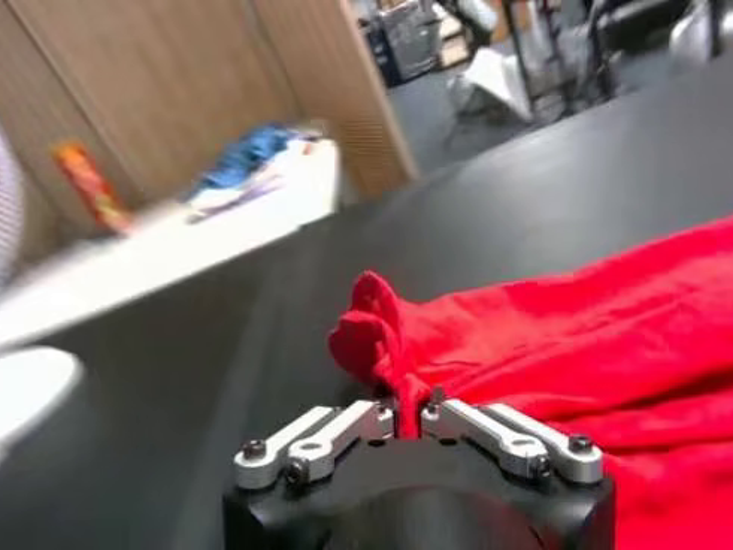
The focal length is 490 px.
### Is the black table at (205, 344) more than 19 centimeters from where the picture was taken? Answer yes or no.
yes

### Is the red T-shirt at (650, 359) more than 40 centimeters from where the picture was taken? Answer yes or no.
no

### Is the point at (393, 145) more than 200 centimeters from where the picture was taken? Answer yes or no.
no

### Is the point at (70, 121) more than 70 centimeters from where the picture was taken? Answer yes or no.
yes

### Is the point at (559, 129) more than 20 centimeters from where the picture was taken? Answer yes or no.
yes

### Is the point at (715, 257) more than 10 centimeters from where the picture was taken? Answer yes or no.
yes

